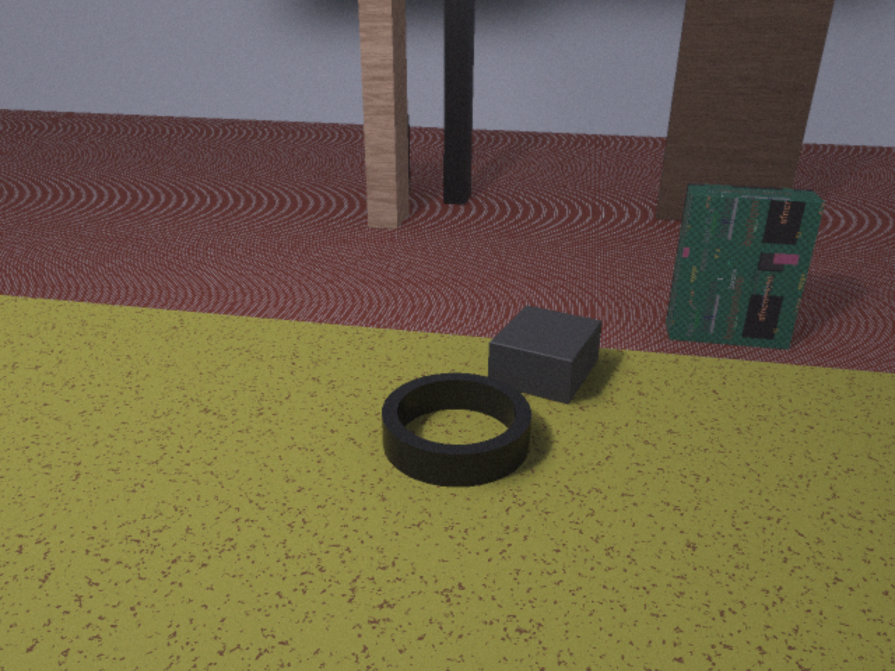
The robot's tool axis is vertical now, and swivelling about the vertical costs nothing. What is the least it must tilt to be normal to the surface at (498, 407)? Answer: Roughly 90 deg.
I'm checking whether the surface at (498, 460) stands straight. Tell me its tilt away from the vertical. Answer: Roughly 0 deg.
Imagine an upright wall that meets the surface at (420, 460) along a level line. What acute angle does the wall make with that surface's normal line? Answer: Roughly 90 deg.
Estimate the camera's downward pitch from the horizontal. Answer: Roughly 27 deg.
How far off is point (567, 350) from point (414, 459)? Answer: Roughly 14.6 cm.
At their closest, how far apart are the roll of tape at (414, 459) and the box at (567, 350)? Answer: Roughly 2.8 cm.
